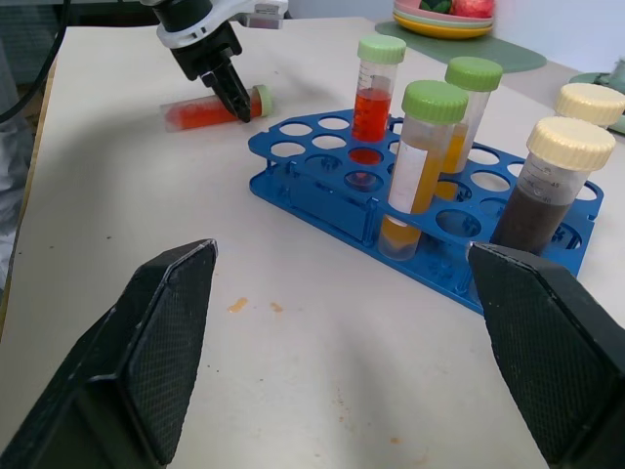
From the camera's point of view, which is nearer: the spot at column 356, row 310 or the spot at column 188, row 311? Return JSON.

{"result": "spot at column 188, row 311"}

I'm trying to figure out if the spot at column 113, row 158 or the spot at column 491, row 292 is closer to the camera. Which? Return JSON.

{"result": "spot at column 491, row 292"}

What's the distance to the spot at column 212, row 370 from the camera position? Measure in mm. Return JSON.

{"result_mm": 198}

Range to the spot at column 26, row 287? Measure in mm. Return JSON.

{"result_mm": 234}

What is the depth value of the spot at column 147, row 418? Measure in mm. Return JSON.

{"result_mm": 61}

